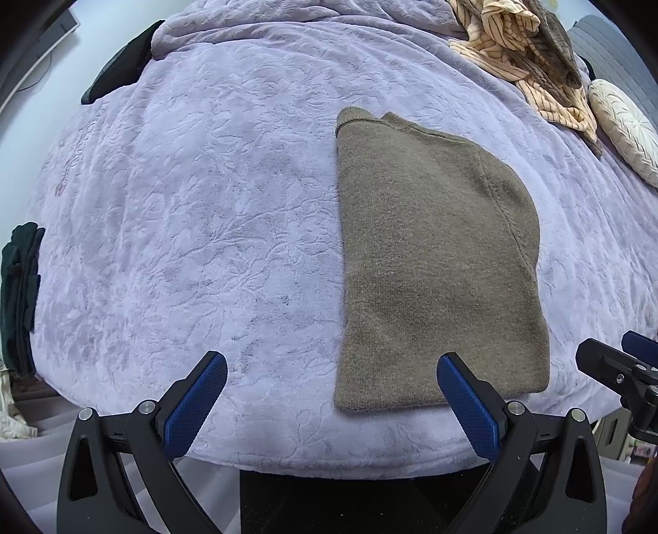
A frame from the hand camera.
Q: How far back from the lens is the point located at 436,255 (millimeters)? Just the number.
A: 183
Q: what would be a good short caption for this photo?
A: folded knit garment on a fuzzy blanket
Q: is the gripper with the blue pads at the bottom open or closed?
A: it's open, with a wide gap between the blue pads.
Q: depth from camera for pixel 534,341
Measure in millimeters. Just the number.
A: 177
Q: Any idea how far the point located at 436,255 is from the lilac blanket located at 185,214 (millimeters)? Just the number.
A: 241
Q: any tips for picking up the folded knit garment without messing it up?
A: grip several layers and lift gently
